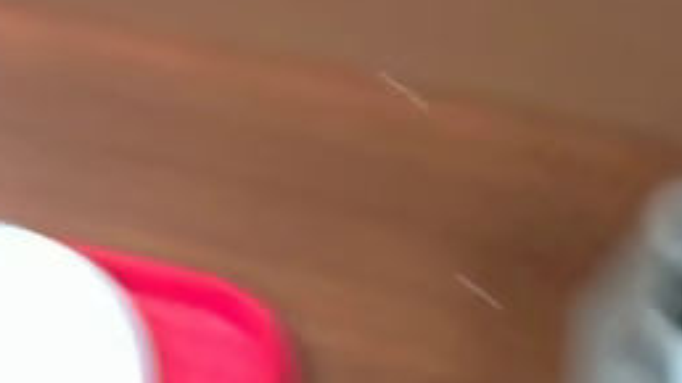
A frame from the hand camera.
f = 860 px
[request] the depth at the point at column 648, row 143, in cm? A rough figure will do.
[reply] 51 centimeters
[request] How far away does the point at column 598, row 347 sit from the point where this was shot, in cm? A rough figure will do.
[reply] 41 centimeters
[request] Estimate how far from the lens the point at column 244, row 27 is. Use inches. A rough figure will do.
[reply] 21 inches
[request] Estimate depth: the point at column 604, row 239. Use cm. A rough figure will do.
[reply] 47 centimeters
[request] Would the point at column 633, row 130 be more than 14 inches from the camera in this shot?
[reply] yes
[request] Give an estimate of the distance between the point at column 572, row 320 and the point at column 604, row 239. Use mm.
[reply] 55 millimeters
